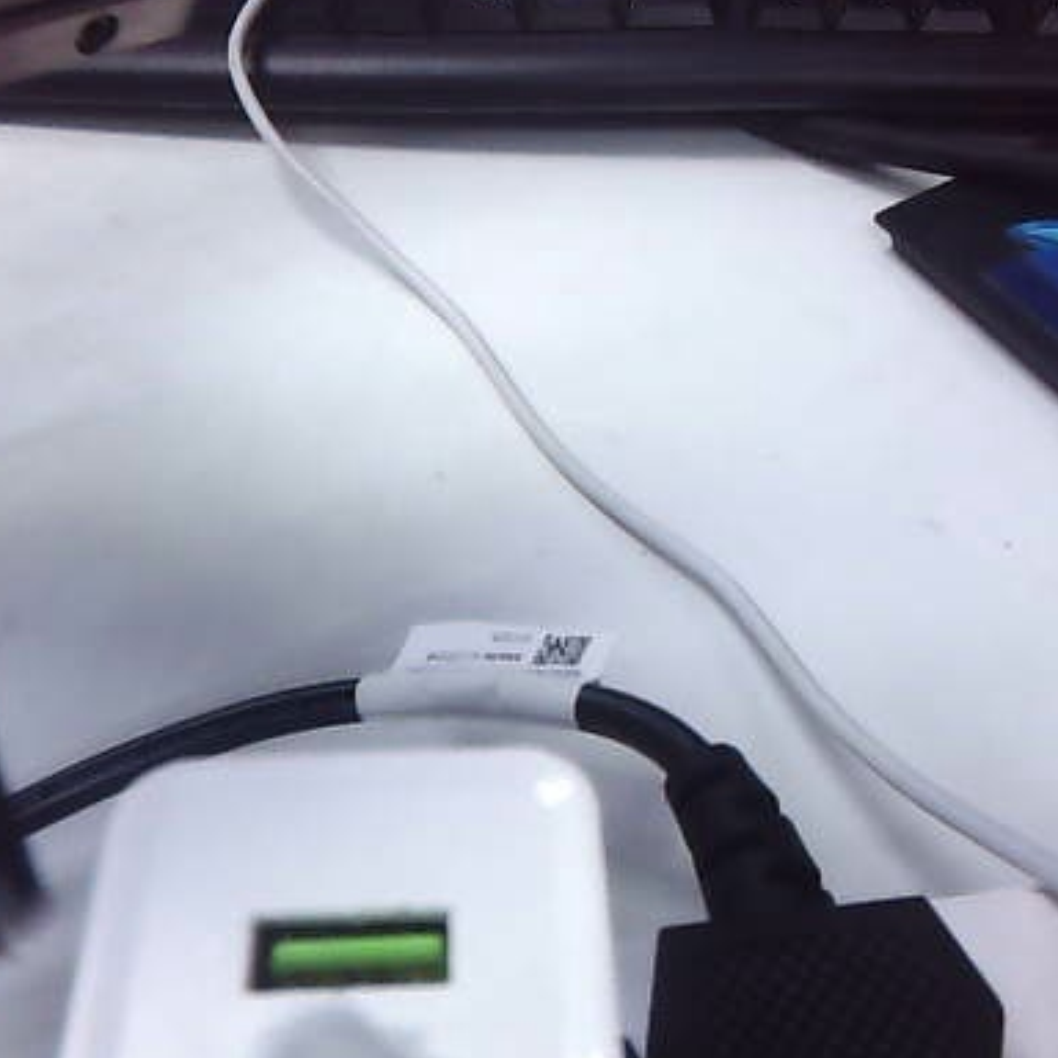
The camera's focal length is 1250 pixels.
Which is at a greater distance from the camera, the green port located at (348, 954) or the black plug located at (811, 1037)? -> the black plug
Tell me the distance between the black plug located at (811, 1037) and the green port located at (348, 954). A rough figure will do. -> 6 cm
